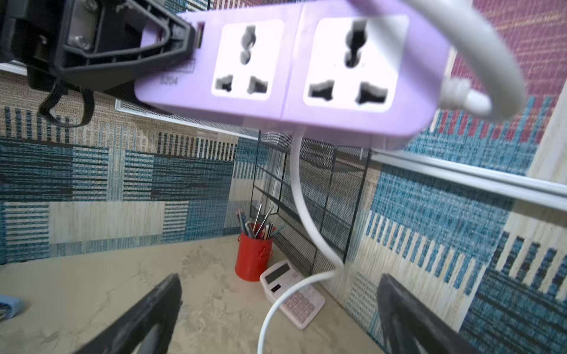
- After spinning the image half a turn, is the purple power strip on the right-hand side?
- No.
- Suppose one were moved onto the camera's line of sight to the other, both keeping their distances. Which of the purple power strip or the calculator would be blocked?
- The calculator.
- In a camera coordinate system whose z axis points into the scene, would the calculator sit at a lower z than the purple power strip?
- No.
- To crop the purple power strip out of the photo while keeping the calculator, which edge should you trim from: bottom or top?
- Top.
